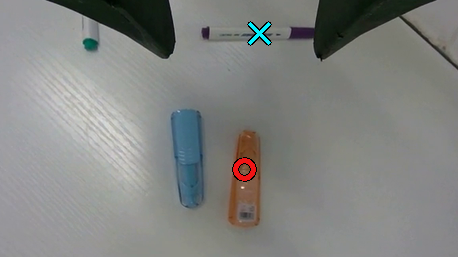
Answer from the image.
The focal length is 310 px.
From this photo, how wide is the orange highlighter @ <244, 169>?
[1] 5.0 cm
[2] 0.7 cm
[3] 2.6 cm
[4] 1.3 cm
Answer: [3] 2.6 cm
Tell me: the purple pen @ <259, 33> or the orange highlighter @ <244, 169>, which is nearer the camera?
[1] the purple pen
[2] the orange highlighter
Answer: [2] the orange highlighter
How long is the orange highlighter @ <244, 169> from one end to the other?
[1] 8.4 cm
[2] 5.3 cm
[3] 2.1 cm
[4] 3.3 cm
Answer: [1] 8.4 cm
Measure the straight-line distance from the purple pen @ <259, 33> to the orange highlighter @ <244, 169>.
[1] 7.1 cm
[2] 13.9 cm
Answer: [2] 13.9 cm
